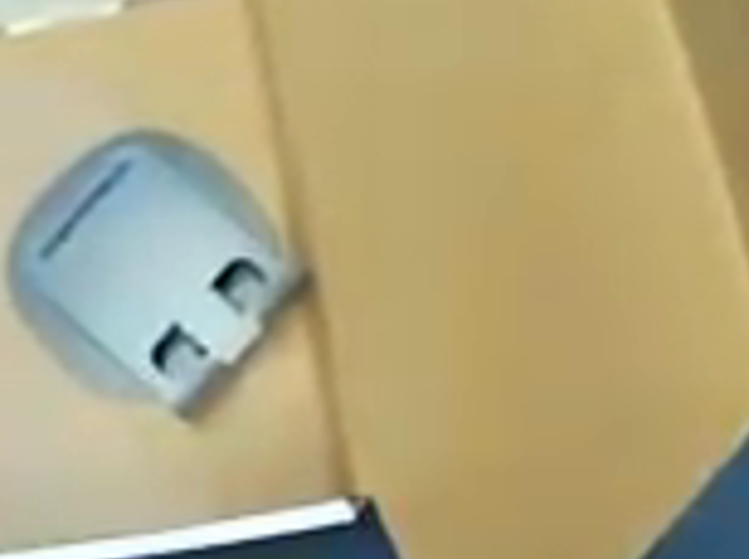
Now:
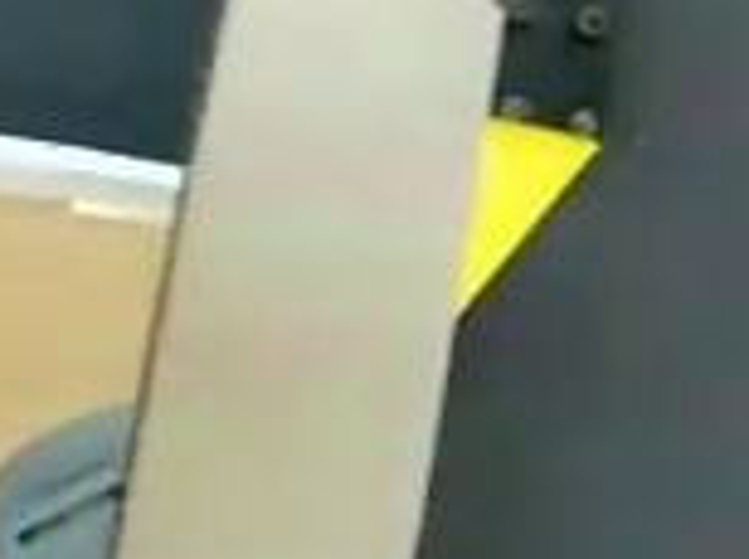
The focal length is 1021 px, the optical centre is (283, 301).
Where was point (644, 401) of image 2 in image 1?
hidden
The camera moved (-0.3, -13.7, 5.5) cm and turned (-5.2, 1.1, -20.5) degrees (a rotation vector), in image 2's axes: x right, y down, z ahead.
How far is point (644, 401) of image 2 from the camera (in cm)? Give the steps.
Match in image 1: hidden, so can't triangulate
Depth by eye ≈ 28.8 cm
